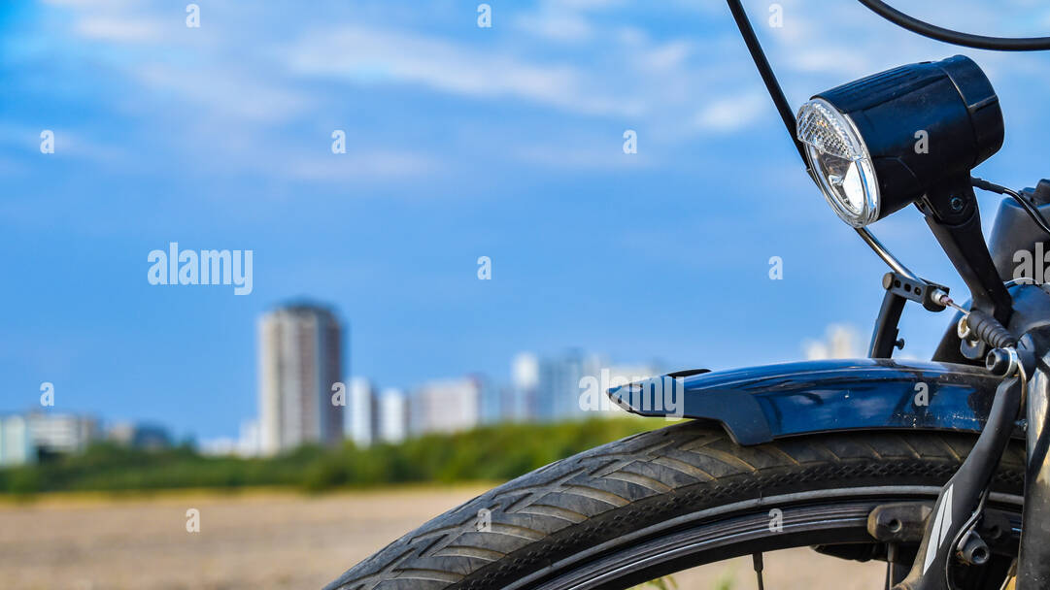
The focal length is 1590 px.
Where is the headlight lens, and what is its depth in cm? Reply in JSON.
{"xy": [840, 162], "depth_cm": 53.6}
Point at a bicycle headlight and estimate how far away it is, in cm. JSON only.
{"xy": [899, 135], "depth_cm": 52.1}
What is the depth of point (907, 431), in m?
0.569
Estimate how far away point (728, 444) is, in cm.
55.5
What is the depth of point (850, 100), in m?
0.521
